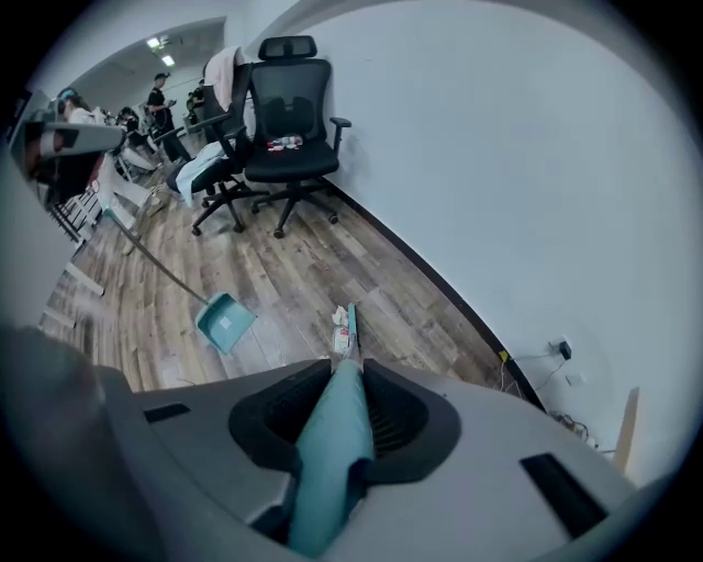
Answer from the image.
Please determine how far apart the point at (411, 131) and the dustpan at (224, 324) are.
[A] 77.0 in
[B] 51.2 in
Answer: B
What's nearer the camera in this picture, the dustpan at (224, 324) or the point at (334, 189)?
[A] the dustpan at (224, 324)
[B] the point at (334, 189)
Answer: A
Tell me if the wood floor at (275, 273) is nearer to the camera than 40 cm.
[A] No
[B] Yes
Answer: A
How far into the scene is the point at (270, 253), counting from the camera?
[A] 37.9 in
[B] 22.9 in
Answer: A
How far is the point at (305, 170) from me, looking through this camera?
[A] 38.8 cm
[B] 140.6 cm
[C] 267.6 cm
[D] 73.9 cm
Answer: D
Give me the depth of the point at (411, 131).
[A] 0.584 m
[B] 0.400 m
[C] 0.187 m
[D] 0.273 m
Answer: A
